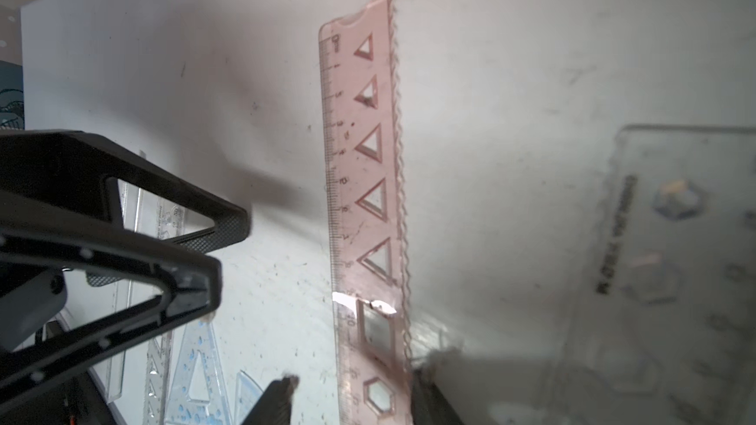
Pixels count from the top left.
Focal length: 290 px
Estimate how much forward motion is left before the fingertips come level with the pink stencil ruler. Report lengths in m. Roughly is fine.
The pink stencil ruler is 0.03 meters ahead.

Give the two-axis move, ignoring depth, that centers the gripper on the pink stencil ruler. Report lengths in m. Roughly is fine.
Needs 0.01 meters right and 0.03 meters up to point at the pink stencil ruler.

